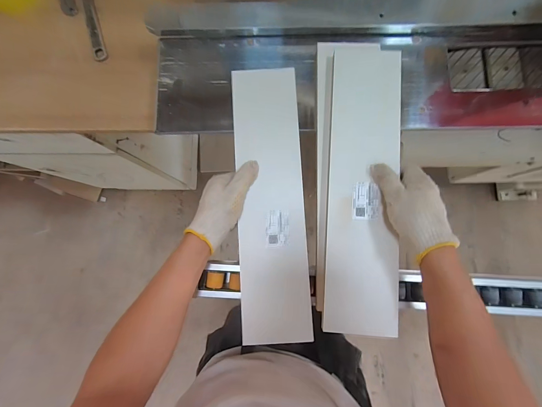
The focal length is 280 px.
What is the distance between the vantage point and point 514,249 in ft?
4.818

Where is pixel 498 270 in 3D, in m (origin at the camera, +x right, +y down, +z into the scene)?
(1.187, 0.351, 1.462)

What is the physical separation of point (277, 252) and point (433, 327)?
9.27 inches

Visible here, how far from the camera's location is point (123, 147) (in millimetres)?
792

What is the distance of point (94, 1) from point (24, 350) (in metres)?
1.844

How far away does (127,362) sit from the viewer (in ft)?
1.134

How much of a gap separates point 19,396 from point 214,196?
1.996m

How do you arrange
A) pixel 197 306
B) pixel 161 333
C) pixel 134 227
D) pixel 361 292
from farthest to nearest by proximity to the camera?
1. pixel 134 227
2. pixel 197 306
3. pixel 361 292
4. pixel 161 333

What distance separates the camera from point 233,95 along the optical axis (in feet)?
1.562

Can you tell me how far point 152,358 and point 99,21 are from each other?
2.183ft

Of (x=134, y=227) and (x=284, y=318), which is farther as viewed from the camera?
(x=134, y=227)

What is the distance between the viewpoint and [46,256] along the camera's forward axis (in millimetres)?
1596

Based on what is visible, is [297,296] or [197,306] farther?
[197,306]

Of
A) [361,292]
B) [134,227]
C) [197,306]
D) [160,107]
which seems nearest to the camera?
[361,292]

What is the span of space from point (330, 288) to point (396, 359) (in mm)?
1209

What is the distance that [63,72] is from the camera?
576 millimetres

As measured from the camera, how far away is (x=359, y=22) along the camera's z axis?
49.7 cm

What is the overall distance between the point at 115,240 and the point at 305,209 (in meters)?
1.424

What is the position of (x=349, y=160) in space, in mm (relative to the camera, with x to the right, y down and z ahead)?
(125, -68, 447)

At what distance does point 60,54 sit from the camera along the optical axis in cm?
58.8

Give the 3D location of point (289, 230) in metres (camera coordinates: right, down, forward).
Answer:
(0.029, 0.043, 0.453)

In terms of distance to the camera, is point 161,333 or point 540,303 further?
point 540,303

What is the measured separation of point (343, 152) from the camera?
45.0 centimetres
